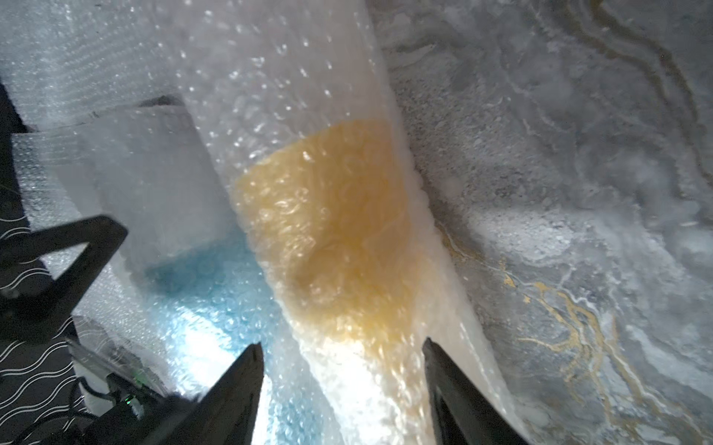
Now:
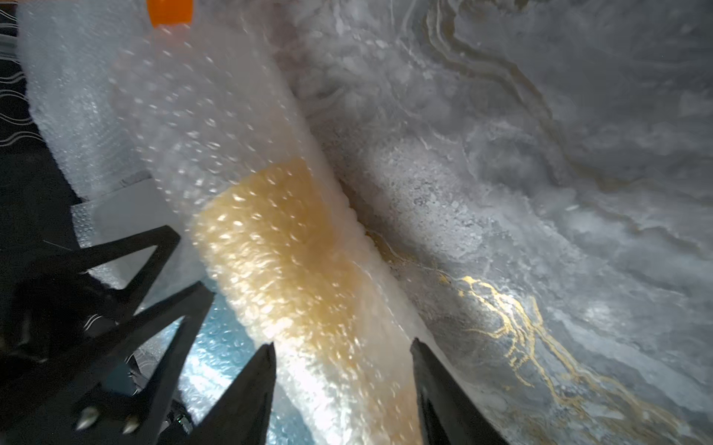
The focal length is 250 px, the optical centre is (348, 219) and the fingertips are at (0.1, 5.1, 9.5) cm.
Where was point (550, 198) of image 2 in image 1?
[666, 210]
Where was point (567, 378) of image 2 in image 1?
[628, 399]
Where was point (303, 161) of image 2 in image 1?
[387, 123]
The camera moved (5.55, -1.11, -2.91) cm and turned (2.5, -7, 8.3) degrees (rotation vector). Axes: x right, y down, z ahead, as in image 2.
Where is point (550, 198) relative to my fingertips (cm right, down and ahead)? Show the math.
Match in image 1: (666, 210)
Lens distortion: small
Without the rotation = (666, 210) rotated by (-2.5, 7, -8.3) degrees = (754, 163)
Shift in x = 754 - 550 = 204 px
Pixels from centre = 754 - 348 = 406 px
Depth = (focal length * move right - pixels from centre * move ahead) / shift = (250 * 5.55 - 406 * (-2.91)) / 204 = (1387.5 - (-1181.46)) / 204 = 2568.96 / 204 = 12.6 cm
Right of the camera = (x - centre x) * depth / focal length = (550 - 348) * 12.6 / 250 = 10.2 cm
Down from the camera = (y - centre y) * depth / focal length = (198 - 219) * 12.6 / 250 = -1.1 cm
Offset = (right, down, depth) - fingertips = (10.2, -1.1, 12.6) - (0.1, 5.1, 9.5) = (10.1, -6.2, 3.1) cm
If I closed now, would that point be between the fingertips? no
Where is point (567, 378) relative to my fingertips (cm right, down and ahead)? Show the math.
Match in image 1: (628, 399)
Lens distortion: small
Without the rotation = (628, 399) rotated by (-2.5, 7, -8.3) degrees = (752, 396)
Shift in x = 752 - 567 = 185 px
Pixels from centre = 752 - 348 = 404 px
Depth = (focal length * move right - pixels from centre * move ahead) / shift = (250 * 5.55 - 404 * (-2.91)) / 185 = (1387.5 - (-1175.64)) / 185 = 2563.14 / 185 = 13.9 cm
Right of the camera ~ 12.2 cm
Down from the camera ~ 8.3 cm
Offset = (right, down, depth) - fingertips = (12.2, 8.3, 13.9) - (0.1, 5.1, 9.5) = (12.1, 3.2, 4.4) cm
If I closed now, would that point be between the fingertips? no
